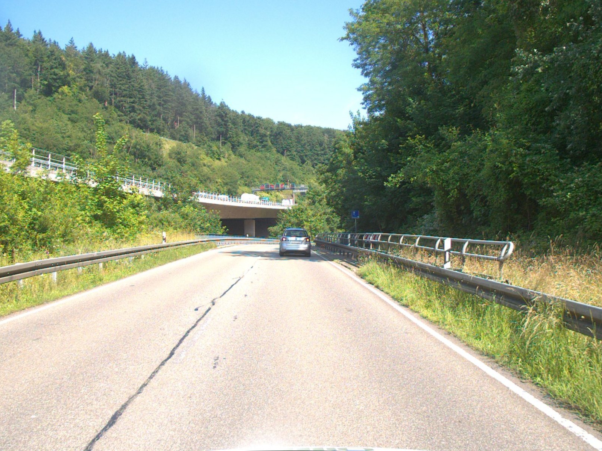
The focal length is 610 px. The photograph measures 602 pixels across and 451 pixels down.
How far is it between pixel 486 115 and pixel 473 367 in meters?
21.0

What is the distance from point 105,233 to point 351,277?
632 inches

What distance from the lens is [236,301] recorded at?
41.1ft

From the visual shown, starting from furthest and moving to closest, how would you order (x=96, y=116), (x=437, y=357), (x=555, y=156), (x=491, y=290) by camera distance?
(x=96, y=116) > (x=555, y=156) > (x=491, y=290) > (x=437, y=357)

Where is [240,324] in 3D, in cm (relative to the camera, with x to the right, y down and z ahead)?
(-96, 151, 967)

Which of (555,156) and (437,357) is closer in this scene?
(437,357)

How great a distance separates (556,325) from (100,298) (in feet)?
32.1

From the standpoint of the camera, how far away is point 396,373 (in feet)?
21.3

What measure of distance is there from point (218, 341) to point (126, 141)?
2604 cm

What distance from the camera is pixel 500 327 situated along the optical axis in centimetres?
822

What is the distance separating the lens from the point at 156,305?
11884 millimetres

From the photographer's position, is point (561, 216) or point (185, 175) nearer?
point (561, 216)

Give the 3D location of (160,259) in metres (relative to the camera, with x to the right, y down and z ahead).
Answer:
(-5.73, 1.34, 24.74)

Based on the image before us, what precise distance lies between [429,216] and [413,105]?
8.50 m

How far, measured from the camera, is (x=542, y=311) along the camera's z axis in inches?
250

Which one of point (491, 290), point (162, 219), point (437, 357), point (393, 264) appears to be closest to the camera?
point (437, 357)

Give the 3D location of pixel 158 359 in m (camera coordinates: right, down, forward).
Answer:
(-1.66, 1.49, 7.08)

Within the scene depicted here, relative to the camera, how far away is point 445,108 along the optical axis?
3132 cm

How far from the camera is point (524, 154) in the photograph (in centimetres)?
1811

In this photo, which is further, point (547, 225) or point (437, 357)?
point (547, 225)

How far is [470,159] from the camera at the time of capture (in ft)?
70.6

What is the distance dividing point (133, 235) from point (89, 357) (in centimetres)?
2920

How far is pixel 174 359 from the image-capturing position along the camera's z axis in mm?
6988
